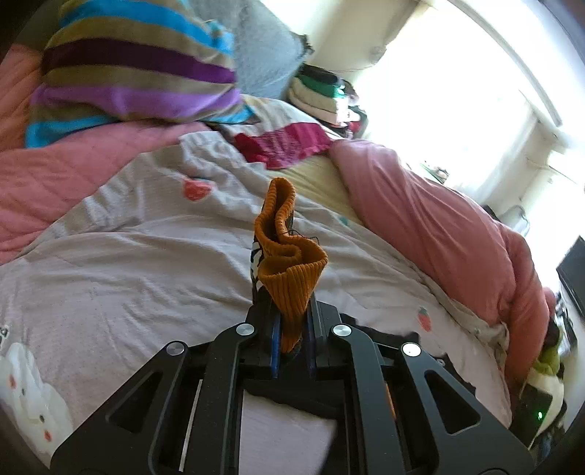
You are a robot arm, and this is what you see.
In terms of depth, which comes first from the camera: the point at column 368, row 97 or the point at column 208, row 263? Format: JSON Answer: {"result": "point at column 208, row 263"}
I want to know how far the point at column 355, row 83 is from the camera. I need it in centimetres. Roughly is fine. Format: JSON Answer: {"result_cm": 211}
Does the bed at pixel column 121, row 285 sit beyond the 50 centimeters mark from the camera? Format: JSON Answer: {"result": false}
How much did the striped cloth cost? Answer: I can't tell its price from the photo.
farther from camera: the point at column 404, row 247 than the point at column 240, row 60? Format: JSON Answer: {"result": false}
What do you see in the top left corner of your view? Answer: It's a striped fabric item, perhaps a cushion or folded blanket, in brown, blue and purple.
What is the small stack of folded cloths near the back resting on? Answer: The stack of folded cloths is resting on the bed.
